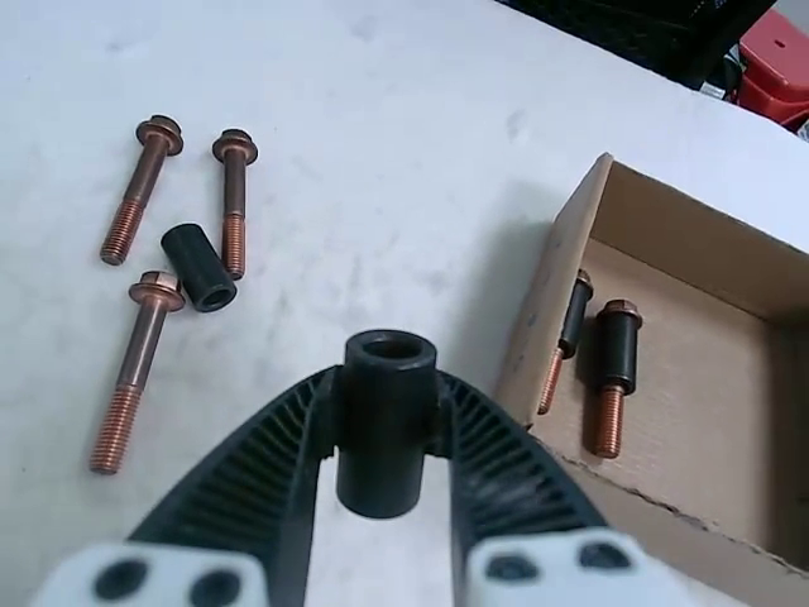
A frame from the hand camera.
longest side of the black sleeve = 0.042 m
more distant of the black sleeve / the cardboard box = the cardboard box
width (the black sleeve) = 0.022 m
